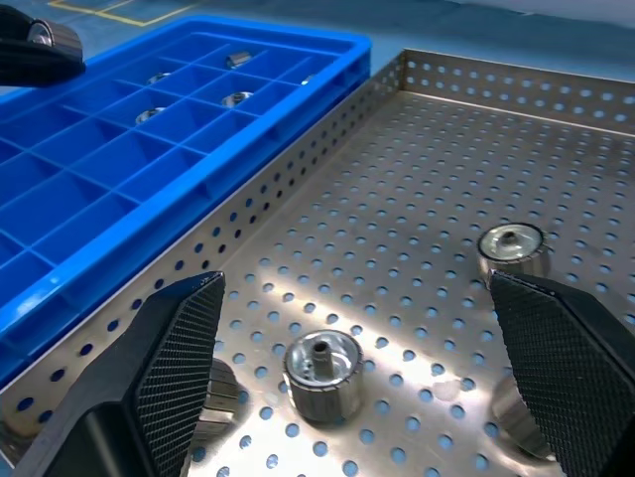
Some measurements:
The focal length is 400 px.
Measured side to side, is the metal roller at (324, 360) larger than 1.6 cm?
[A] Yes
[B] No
A
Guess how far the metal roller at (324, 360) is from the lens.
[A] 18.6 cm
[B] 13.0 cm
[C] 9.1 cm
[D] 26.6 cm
A
